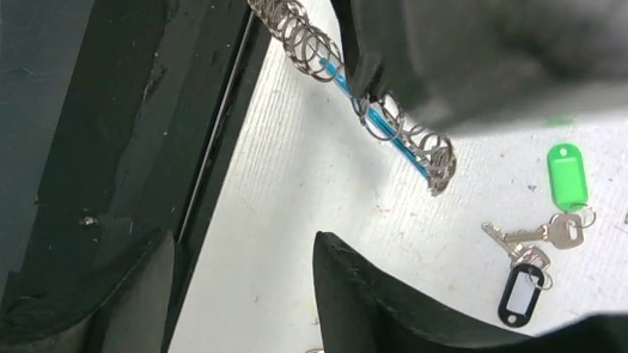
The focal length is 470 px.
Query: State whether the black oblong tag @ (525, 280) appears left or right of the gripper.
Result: right
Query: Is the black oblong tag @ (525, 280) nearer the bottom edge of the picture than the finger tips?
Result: yes
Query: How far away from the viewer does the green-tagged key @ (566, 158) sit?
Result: 33.6 cm
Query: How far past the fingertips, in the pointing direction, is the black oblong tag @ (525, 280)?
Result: 8.4 cm
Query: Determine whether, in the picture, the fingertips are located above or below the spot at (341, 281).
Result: above
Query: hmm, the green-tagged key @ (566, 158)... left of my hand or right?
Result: right
